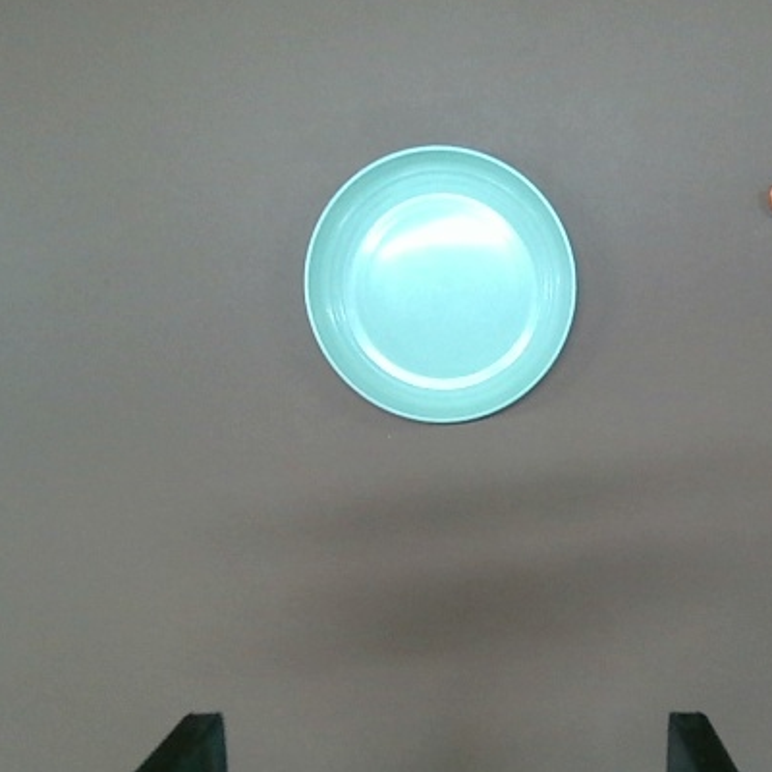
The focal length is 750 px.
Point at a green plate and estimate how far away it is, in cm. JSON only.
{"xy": [441, 269], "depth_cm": 55.9}
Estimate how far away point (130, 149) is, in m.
0.544
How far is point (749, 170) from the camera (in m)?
0.554
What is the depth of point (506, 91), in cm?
54.1
